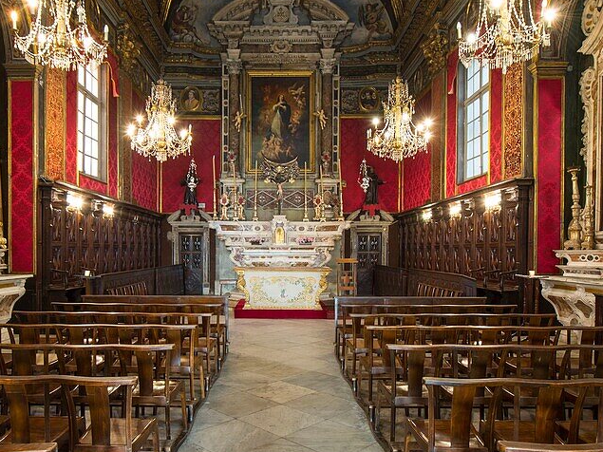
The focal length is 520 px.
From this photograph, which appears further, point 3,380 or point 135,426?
point 135,426

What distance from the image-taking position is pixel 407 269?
49.0 feet

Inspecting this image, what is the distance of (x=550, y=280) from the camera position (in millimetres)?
7670

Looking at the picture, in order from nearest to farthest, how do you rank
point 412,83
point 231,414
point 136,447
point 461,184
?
point 136,447 → point 231,414 → point 461,184 → point 412,83

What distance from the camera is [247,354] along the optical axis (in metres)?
7.98

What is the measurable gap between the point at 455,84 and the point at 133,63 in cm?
868

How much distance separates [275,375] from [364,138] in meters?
12.3

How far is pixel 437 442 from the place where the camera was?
3289mm

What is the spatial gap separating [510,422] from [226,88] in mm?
15317

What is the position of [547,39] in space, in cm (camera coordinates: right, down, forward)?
(249, -190, 533)

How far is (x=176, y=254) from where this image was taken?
17.4m

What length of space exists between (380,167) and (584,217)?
996 centimetres

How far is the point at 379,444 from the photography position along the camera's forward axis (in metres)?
4.50

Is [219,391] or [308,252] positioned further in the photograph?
[308,252]

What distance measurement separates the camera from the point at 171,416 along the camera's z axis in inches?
208

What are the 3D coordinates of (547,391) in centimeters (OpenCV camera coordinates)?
(126, 84, 278)

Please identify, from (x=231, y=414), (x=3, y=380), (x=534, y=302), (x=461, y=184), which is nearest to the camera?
(x=3, y=380)

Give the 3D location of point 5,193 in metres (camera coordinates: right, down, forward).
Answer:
(-4.95, -0.55, 8.46)

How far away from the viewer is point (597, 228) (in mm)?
8301

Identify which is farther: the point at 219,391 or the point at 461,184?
the point at 461,184

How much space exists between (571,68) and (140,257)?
442 inches

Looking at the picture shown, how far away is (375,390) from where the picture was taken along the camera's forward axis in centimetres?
607

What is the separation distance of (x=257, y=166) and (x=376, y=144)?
6104 millimetres
